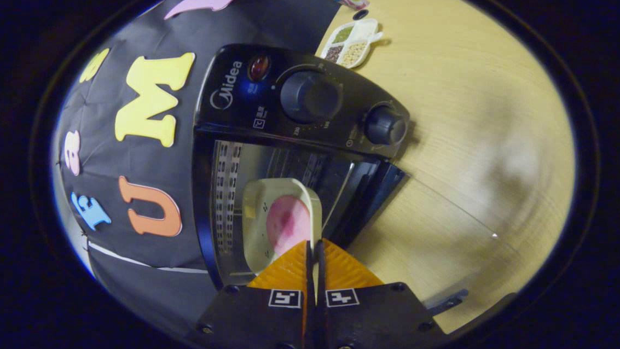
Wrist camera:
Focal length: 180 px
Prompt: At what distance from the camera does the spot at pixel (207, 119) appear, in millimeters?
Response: 80 millimeters

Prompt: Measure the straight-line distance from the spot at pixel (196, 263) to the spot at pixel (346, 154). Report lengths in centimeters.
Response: 102.6 centimeters

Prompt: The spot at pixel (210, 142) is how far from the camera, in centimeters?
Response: 9.2 centimeters

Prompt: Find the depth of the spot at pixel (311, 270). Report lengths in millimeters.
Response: 95 millimeters

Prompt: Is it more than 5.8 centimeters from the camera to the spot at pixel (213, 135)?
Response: Yes

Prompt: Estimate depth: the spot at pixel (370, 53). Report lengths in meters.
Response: 0.222 meters

